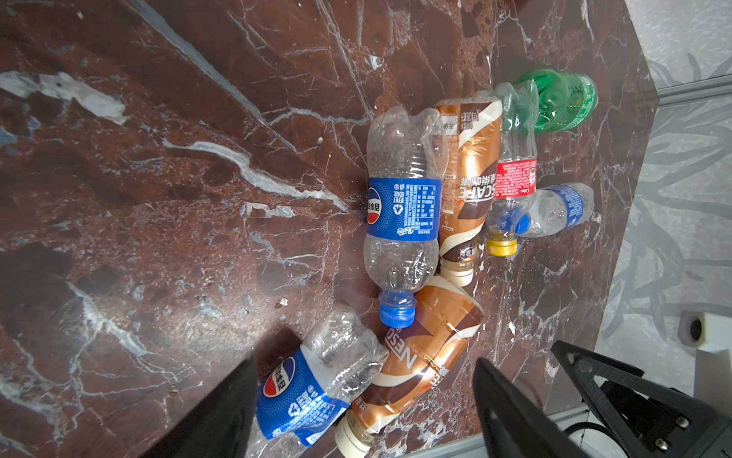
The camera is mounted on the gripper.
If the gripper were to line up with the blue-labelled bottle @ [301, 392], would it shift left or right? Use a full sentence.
In this image, the blue-labelled bottle @ [301, 392] sits on the gripper's left.
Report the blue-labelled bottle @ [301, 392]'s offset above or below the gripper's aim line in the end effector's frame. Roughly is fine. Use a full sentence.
In the gripper's own frame, the vertical correction needed to align with the blue-labelled bottle @ [301, 392] is 8 cm down.
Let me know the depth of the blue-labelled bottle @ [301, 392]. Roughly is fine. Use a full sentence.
Along the camera's viewing axis, the blue-labelled bottle @ [301, 392] is 17 cm out.
